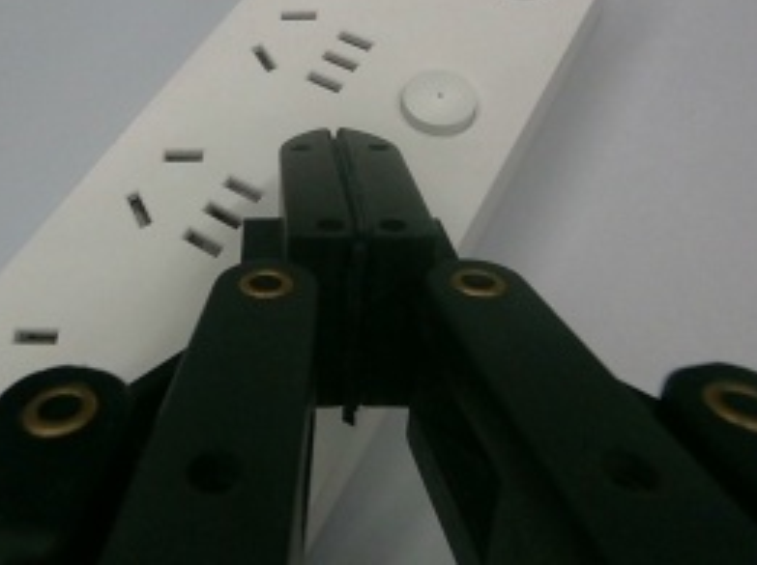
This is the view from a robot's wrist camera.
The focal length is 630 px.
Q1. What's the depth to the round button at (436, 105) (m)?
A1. 0.121m

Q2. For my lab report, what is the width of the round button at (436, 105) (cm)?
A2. 1.4cm

